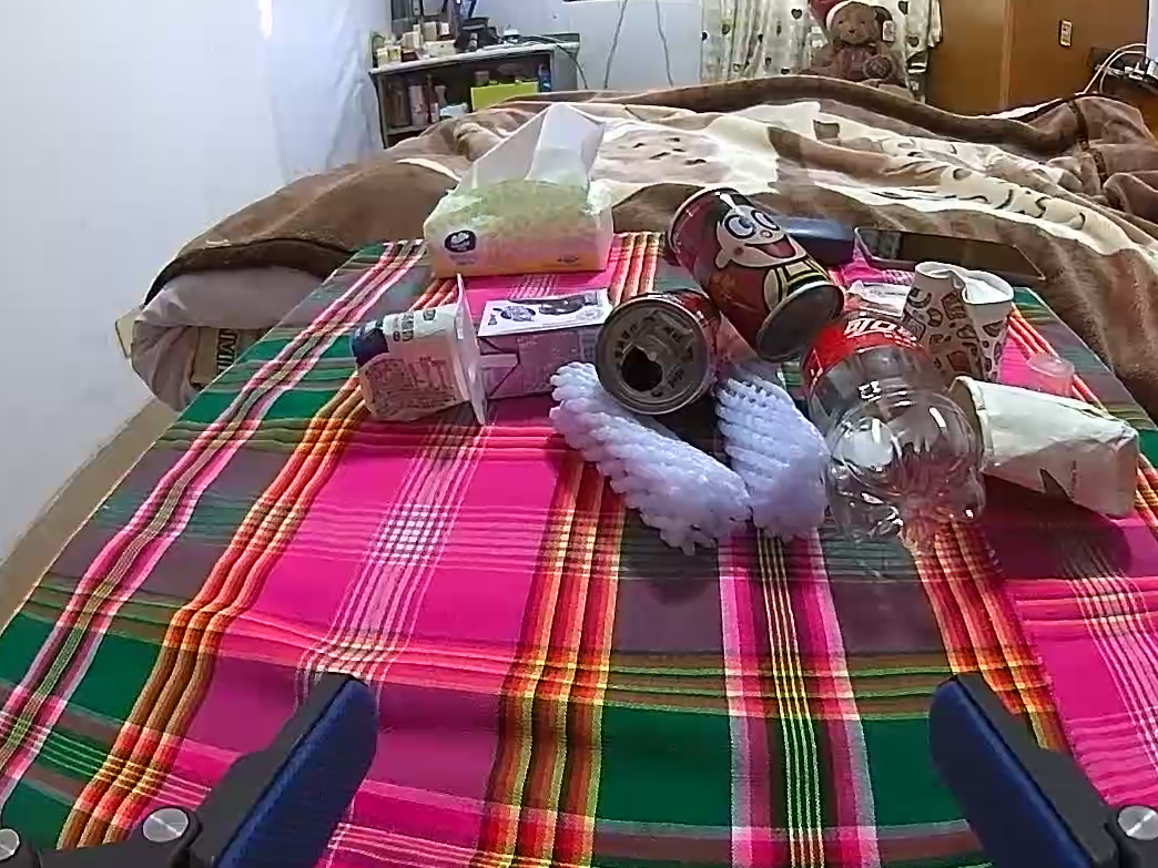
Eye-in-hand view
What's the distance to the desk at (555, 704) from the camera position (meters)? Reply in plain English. Along the camera's viewing axis, the desk at (555, 704) is 0.196 meters out.
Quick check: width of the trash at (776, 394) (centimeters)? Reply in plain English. The physical width of the trash at (776, 394) comes out to 3.5 centimeters.
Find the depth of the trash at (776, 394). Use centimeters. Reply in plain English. The camera is separated from the trash at (776, 394) by 28.1 centimeters.
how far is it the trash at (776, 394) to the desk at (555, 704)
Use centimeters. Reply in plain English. In the real scene, the trash at (776, 394) and the desk at (555, 704) are separated by 15.7 centimeters, point to point.
